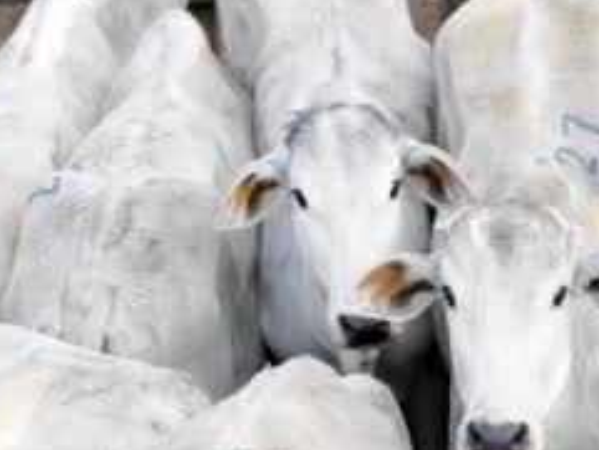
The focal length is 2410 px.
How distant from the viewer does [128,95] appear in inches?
268

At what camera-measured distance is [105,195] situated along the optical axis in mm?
5994

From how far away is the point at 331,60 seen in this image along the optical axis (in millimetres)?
6671

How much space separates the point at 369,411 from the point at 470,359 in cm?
25

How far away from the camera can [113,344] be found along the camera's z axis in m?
5.72

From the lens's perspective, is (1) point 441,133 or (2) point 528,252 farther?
(1) point 441,133

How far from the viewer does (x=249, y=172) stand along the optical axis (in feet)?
19.0

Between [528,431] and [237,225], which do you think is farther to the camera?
[237,225]

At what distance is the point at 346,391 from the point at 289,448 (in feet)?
1.36

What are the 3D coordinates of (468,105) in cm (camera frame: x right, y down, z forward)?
(44, -31, 626)

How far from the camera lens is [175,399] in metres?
5.18

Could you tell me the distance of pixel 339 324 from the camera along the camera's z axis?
5.50 m

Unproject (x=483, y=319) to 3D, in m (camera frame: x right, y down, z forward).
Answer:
(0.39, 0.20, 5.11)

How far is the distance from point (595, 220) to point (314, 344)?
76 cm

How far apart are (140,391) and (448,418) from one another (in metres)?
1.11

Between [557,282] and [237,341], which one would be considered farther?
[237,341]

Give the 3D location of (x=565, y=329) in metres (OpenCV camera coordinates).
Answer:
(0.58, 0.23, 5.20)

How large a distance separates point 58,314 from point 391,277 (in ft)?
2.97

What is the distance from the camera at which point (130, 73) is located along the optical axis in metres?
6.99

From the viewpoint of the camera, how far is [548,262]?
515cm

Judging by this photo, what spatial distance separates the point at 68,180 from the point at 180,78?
0.73m
